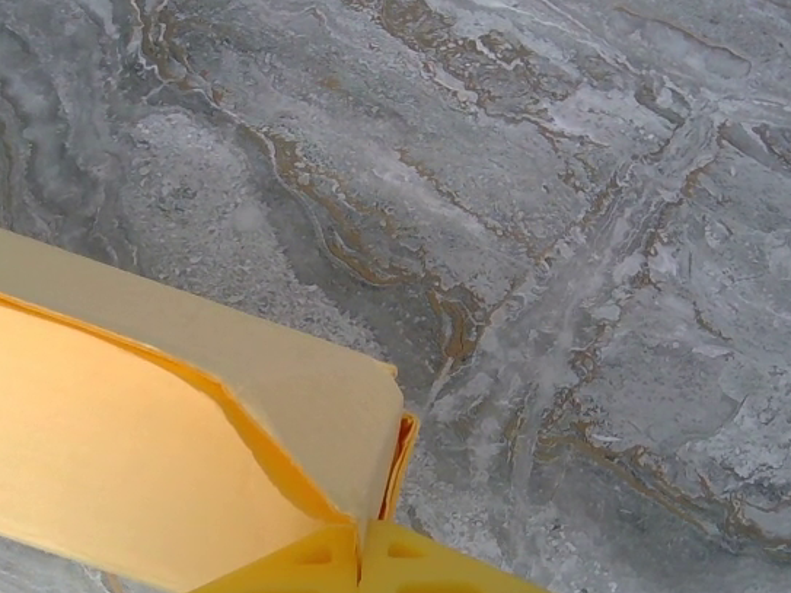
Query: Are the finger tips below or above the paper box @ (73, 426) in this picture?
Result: below
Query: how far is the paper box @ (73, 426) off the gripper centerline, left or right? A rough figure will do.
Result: 5cm left
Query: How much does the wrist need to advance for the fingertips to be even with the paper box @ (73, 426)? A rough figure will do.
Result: approximately 1cm
